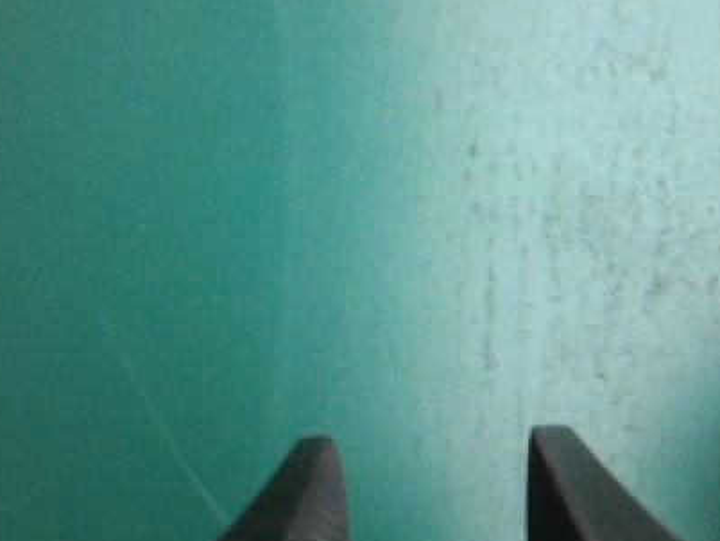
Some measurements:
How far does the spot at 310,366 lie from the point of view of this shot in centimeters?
29.3 cm
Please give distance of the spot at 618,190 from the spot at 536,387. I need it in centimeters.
7.6 cm
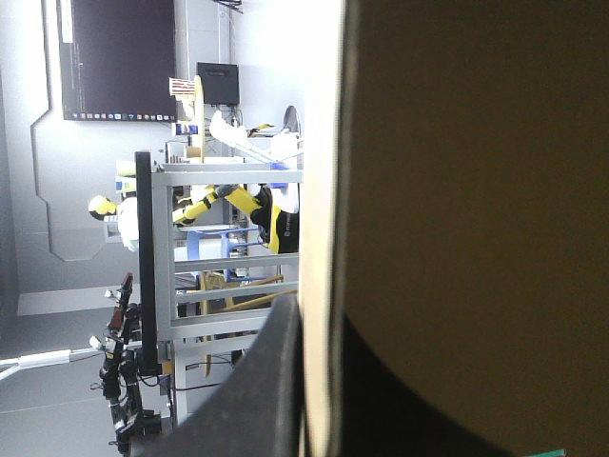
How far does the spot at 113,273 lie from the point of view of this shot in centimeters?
590.6 cm
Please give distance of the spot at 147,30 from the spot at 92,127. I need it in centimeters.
130.4 cm
